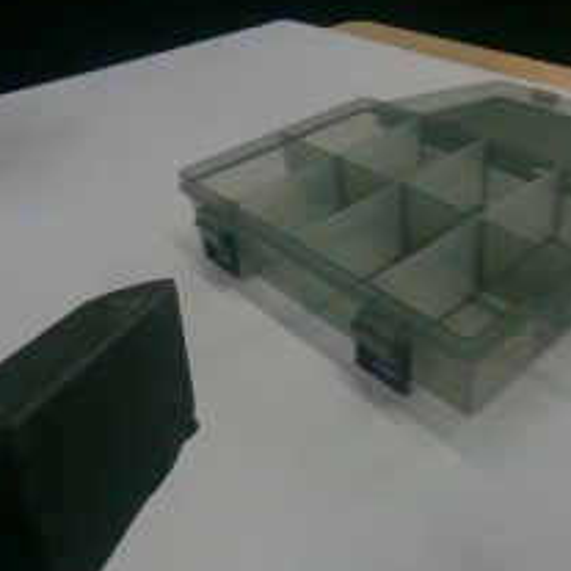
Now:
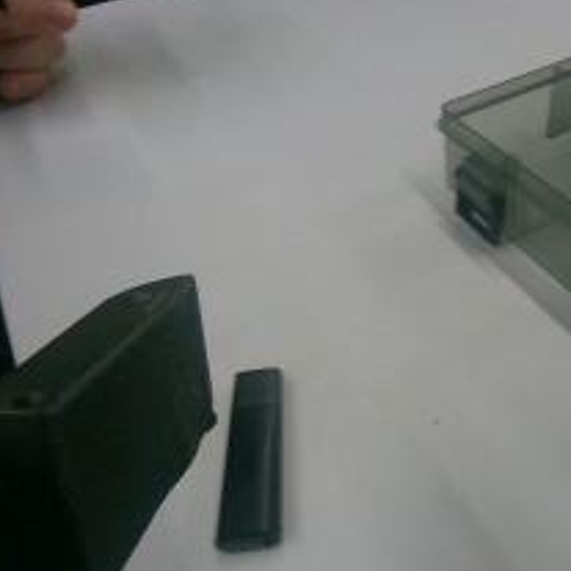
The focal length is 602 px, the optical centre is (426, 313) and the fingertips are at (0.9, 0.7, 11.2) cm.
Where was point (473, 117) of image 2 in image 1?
[210, 179]
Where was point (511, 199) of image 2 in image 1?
[238, 236]
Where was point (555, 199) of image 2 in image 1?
[263, 229]
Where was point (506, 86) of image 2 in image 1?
[237, 152]
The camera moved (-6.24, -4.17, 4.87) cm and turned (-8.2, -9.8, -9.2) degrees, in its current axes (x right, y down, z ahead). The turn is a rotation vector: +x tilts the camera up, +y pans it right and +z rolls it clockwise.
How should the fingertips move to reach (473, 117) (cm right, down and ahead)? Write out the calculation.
Same point in image 1: (210, 179)
Lens distortion: small
Corrected for the turn = (210, 179) rotated by (8.2, 9.8, 9.2) degrees = (344, 68)
Parallax in x = 344 - 473 = -129 px
Pixels from centre = 344 - 426 = -82 px
Depth = (focal length * move right - pixels from centre * move ahead) / parallax = (602 * (-6.24) - (-82) * 4.87) / (-129) = (-3756.48 - (-399.34)) / (-129) = -3357.14 / (-129) = 26.0 cm
Right of the camera = (x - centre x) * depth / focal length = (473 - 426) * 26.0 / 602 = 2.0 cm
Down from the camera = (y - centre y) * depth / focal length = (117 - 313) * 26.0 / 602 = -8.5 cm
Offset = (right, down, depth) - fingertips = (2.0, -8.5, 26.0) - (0.9, 0.7, 11.2) = (1.1, -9.2, 14.8) cm
Between the fingers? no
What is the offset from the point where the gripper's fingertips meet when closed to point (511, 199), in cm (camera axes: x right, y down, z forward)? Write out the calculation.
Same point in image 1: (238, 236)
Lens distortion: small
Corrected for the turn = (238, 236) rotated by (8.2, 9.8, 9.2) degrees = (363, 130)
Parallax in x = 363 - 511 = -148 px
Pixels from centre = 363 - 426 = -63 px
Depth = (focal length * move right - pixels from centre * move ahead) / parallax = (602 * (-6.24) - (-63) * 4.87) / (-148) = (-3756.48 - (-306.81)) / (-148) = -3449.67 / (-148) = 23.3 cm
Right of the camera = (x - centre x) * depth / focal length = (511 - 426) * 23.3 / 602 = 3.3 cm
Down from the camera = (y - centre y) * depth / focal length = (199 - 313) * 23.3 / 602 = -4.4 cm
Offset = (right, down, depth) - fingertips = (3.3, -4.4, 23.3) - (0.9, 0.7, 11.2) = (2.4, -5.1, 12.1) cm
Between the fingers? no
